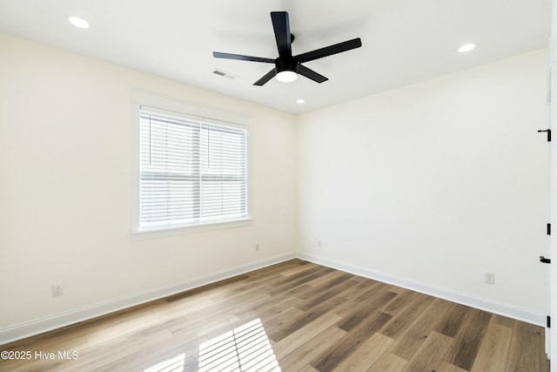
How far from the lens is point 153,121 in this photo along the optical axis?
3.07 meters

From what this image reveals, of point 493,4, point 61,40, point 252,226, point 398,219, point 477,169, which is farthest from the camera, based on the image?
point 252,226

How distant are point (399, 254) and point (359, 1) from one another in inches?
119

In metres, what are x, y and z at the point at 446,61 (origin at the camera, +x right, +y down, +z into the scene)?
(1.84, -1.36, 2.71)

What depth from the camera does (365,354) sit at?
2.06 metres

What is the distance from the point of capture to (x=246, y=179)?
4031 mm

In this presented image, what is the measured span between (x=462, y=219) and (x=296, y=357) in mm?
2437

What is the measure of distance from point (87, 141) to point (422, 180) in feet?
13.0

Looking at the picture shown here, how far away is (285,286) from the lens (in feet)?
11.3

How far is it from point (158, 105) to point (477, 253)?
13.6 ft

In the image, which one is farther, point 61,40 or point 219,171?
point 219,171

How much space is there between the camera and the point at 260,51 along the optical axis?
2.57 m

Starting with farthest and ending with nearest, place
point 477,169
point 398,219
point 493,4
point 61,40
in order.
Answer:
1. point 398,219
2. point 477,169
3. point 61,40
4. point 493,4

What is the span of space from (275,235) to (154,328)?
2392 millimetres

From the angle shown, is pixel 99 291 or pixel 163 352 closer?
pixel 163 352

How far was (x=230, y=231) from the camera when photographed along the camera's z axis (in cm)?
381

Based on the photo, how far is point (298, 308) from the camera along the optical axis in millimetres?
2799

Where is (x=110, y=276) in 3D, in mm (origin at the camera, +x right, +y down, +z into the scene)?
(-1849, 999, 2736)

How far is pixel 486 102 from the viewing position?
9.11 ft

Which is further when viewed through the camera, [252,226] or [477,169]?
[252,226]

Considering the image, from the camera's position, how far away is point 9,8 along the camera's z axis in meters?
1.89

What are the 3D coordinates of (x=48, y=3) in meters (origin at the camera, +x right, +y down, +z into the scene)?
(-1.71, -1.36, 1.84)

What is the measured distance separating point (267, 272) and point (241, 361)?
2.03m
